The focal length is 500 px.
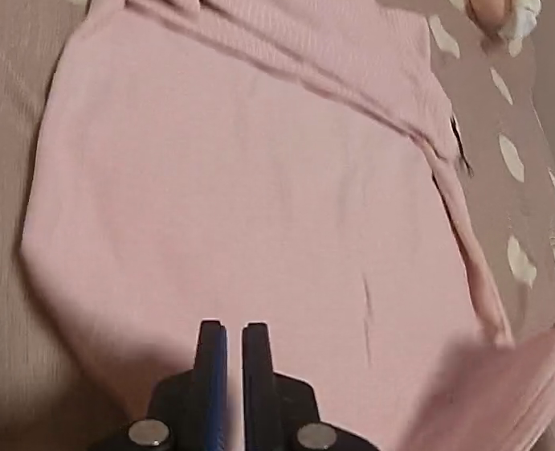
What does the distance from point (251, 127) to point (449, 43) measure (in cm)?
47.0

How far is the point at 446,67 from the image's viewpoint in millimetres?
569

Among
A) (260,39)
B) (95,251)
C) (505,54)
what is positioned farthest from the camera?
(505,54)

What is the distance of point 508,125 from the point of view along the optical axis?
0.681m

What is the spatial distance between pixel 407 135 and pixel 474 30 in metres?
0.473

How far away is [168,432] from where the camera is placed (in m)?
0.075

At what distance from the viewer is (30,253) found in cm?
15.9

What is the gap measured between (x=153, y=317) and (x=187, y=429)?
112 millimetres

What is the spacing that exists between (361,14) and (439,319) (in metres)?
0.289

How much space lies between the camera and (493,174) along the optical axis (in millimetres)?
549

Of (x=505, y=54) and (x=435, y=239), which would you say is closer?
(x=435, y=239)

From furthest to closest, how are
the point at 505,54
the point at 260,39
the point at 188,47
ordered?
the point at 505,54 > the point at 260,39 > the point at 188,47

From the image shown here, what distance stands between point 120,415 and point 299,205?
6.04 inches

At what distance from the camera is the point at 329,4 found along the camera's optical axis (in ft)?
1.290

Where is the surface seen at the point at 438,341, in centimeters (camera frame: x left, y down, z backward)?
(-11.4, 8.1, -32.9)

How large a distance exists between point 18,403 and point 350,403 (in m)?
0.167

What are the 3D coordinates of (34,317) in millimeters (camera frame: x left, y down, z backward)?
(84, 33, -155)

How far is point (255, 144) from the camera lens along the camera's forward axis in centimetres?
26.9

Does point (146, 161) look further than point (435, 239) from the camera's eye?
No

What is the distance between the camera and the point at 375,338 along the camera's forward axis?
0.280m

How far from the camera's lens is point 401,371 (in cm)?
28.8

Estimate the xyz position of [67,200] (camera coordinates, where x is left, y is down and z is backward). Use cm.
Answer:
(8.0, -0.9, -17.6)

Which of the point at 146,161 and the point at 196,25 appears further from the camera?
the point at 196,25
